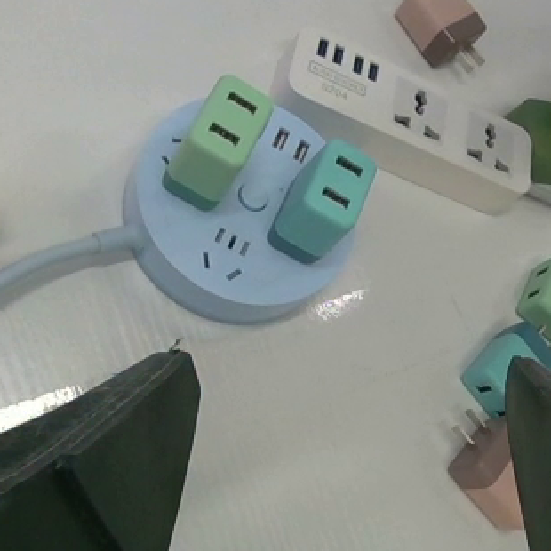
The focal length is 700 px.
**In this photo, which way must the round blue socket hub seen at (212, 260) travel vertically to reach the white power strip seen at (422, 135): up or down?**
up

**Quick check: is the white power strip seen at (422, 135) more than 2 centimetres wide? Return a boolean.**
true

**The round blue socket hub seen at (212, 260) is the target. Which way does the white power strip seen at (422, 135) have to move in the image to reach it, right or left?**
left

